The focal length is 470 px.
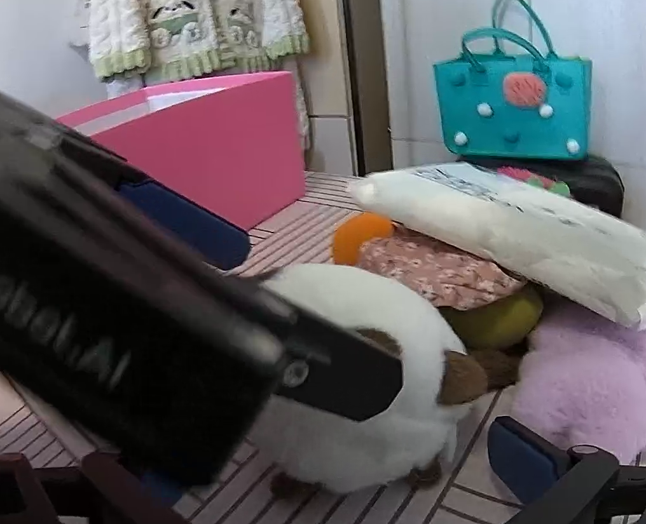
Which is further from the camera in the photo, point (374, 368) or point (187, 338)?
point (374, 368)

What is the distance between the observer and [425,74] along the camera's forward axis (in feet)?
3.446

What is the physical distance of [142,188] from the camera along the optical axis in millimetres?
159

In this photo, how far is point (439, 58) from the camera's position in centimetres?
101.4

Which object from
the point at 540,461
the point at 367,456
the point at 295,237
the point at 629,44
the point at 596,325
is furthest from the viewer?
the point at 629,44

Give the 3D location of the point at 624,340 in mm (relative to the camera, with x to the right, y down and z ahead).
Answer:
(109, 26, 146)

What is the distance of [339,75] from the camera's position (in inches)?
50.08

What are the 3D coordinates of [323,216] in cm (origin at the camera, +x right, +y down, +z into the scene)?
(0.1, -3.6, 36.9)

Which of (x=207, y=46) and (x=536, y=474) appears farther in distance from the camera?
(x=207, y=46)

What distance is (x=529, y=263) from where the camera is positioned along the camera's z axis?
158 millimetres

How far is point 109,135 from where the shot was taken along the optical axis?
0.236 metres

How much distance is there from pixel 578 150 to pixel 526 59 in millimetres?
201

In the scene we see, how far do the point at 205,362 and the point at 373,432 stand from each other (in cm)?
7.1

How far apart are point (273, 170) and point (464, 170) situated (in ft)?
0.565

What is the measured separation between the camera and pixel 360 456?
0.126 m

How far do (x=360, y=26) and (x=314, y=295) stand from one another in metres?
1.127

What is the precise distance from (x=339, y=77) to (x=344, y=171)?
288mm

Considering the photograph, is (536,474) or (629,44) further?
(629,44)

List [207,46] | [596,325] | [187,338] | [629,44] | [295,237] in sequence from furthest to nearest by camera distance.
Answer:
[207,46], [629,44], [295,237], [596,325], [187,338]

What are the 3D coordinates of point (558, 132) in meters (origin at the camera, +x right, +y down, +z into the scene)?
(0.442, -0.259, 0.804)

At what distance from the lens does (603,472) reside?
0.072 metres

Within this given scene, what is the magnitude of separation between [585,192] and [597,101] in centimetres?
26.8

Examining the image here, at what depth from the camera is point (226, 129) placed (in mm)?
312
